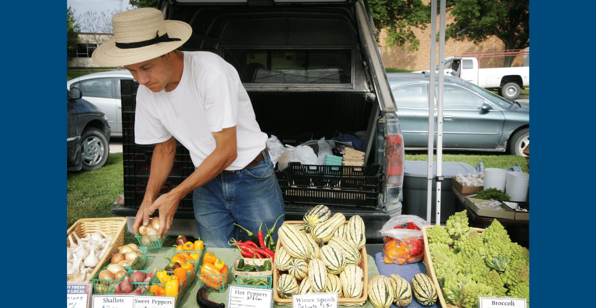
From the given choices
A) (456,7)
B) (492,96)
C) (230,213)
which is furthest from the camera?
(456,7)

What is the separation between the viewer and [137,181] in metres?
3.35

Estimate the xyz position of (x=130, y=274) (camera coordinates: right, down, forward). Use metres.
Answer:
(-0.77, 0.56, 1.87)

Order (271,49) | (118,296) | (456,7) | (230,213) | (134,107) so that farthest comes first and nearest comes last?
(456,7) → (271,49) → (134,107) → (230,213) → (118,296)

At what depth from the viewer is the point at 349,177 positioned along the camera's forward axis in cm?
337

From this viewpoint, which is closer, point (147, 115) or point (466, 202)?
point (147, 115)

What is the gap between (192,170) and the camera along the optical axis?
328 centimetres

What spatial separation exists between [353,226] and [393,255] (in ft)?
1.46

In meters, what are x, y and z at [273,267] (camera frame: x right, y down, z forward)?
(-0.11, 0.52, 1.87)

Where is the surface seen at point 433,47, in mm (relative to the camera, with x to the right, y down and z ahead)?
(1051, -820, 3117)

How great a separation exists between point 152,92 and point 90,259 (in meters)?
0.90

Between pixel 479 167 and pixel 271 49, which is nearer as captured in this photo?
pixel 479 167

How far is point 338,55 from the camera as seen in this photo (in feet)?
17.3

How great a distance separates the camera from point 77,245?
2205mm

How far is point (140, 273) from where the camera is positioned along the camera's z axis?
182 cm

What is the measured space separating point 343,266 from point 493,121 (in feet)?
22.0

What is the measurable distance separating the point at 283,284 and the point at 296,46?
405 cm

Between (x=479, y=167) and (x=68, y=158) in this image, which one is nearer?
(x=479, y=167)

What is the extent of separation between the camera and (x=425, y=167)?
453 centimetres

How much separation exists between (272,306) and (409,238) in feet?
3.72

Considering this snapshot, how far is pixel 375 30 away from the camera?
3.86 metres

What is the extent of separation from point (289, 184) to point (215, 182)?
1233 mm

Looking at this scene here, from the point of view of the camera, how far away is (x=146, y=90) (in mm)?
2164
